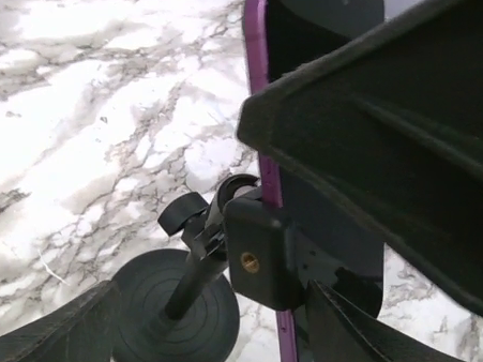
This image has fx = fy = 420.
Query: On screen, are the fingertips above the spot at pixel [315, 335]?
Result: yes
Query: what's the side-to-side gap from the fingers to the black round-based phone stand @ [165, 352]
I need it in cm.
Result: left 4.4
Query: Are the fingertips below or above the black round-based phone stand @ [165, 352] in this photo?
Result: above
